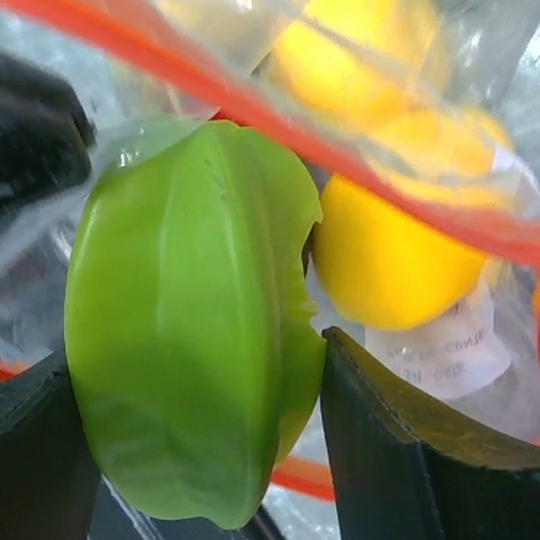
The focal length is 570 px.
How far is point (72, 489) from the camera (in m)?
0.108
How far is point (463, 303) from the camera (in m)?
0.205
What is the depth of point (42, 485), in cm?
9.3
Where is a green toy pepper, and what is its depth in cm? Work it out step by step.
Pixel: (194, 320)
Edges: (176, 519), (214, 121)
Apparent span = √((214 - 176)² + (519 - 121)²) = 400 px
True span ≈ 8.0 cm
Depth = focal length × true span / apparent span = 570 × 8.0 / 400 = 11.4 cm
